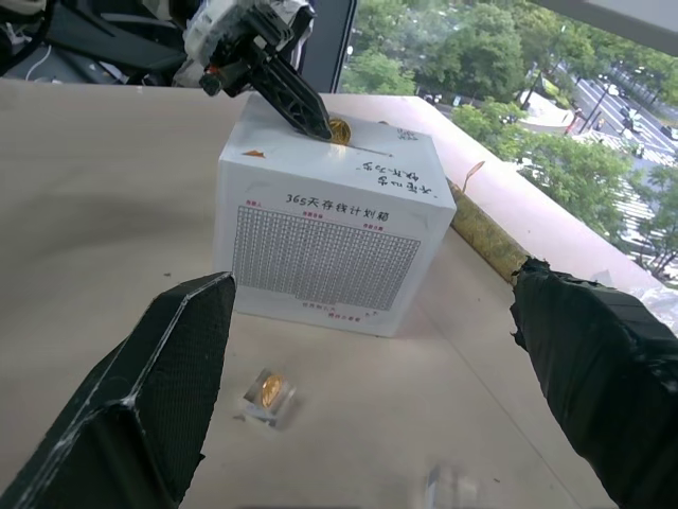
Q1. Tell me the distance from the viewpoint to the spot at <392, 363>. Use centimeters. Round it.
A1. 36 cm

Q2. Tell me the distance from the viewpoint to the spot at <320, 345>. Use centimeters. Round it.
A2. 36 cm

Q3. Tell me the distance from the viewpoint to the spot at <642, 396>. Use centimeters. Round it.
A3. 6 cm

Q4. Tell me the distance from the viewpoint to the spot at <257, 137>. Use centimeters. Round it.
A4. 31 cm

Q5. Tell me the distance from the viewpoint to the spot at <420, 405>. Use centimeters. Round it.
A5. 33 cm

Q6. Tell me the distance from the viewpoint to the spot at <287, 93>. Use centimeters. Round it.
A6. 31 cm

